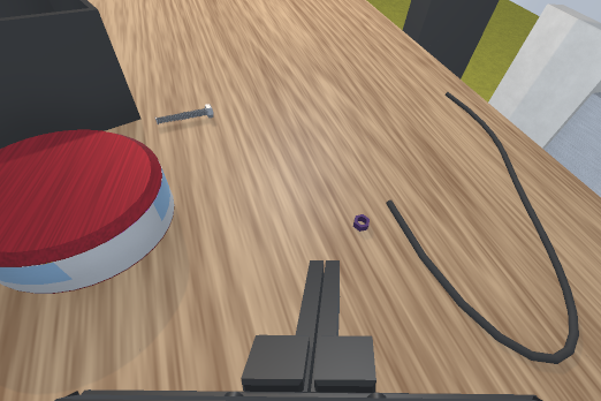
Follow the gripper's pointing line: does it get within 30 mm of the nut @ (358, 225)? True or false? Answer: true
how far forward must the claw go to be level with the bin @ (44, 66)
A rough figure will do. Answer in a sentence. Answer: It's 74 mm.
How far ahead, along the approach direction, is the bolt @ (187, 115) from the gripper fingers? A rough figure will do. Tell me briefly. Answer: Around 126 mm to go.
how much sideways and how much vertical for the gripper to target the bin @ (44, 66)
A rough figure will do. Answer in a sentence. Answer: That's 163 mm left and 88 mm up.
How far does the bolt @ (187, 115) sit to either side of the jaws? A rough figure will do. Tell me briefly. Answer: Just about 114 mm left.
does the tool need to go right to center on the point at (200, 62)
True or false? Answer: false
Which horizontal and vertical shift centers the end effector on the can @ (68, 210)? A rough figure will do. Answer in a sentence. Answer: It needs 115 mm left and 29 mm up.
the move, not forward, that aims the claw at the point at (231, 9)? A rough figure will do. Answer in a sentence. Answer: The move is 141 mm left and 153 mm up.
